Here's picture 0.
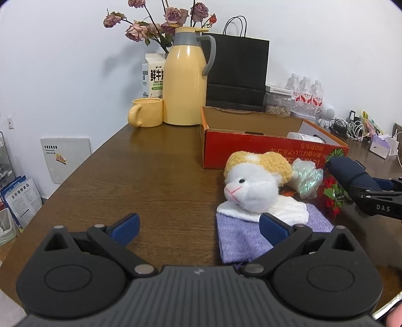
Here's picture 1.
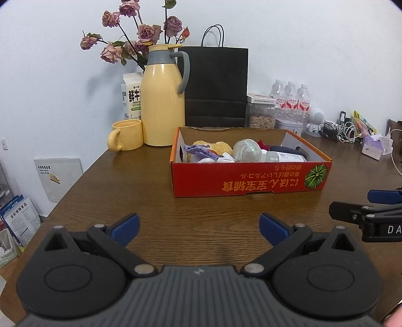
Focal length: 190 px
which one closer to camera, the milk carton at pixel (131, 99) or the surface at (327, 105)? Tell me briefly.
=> The milk carton at pixel (131, 99).
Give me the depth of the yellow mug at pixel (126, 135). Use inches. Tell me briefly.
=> The depth is 20.3 inches.
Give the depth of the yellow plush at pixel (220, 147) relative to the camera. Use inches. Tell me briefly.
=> It's about 16.6 inches away.
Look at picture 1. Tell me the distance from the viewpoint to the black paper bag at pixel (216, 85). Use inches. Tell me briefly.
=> Around 24.5 inches.
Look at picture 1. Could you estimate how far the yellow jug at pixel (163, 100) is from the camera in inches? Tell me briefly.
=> The depth is 19.8 inches.
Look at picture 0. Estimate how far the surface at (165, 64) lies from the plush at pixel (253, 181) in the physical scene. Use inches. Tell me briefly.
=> It comes to 18.5 inches.
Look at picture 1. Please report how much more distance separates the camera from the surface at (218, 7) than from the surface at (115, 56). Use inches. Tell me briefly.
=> by 3.4 inches
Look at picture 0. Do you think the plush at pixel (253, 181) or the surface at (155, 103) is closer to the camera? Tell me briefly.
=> Pretty sure it's the plush at pixel (253, 181).
